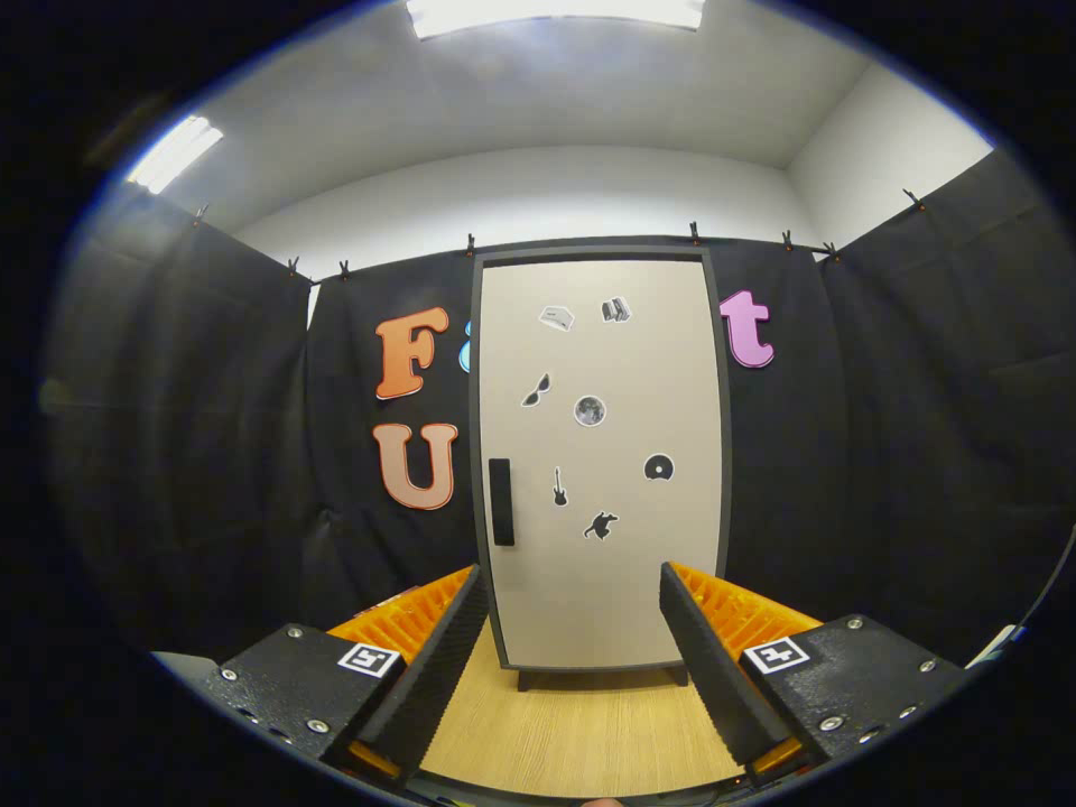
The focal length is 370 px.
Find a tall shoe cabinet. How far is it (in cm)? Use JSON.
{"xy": [599, 471], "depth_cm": 44.0}
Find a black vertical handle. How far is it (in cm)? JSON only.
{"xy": [501, 501], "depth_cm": 44.0}
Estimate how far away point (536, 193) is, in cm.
128.5
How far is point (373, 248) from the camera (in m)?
1.258
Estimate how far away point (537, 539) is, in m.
0.439
